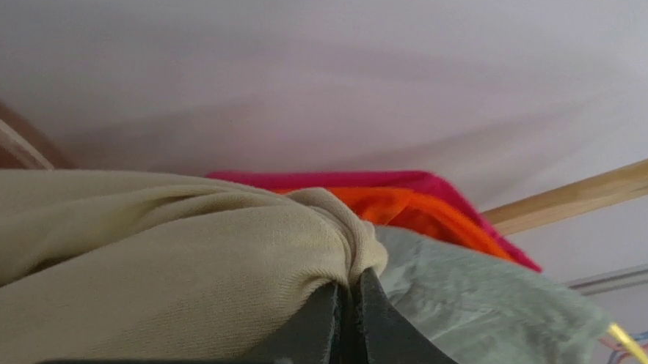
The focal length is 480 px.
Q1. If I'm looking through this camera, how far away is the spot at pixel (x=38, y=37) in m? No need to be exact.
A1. 0.32 m

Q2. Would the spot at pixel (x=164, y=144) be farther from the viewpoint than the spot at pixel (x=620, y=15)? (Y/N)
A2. Y

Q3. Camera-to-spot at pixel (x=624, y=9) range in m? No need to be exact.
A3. 0.33 m

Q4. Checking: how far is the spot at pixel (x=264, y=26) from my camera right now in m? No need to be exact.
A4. 0.32 m

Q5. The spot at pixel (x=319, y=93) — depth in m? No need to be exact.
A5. 0.38 m

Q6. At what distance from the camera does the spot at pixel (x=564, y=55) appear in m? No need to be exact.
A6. 0.36 m

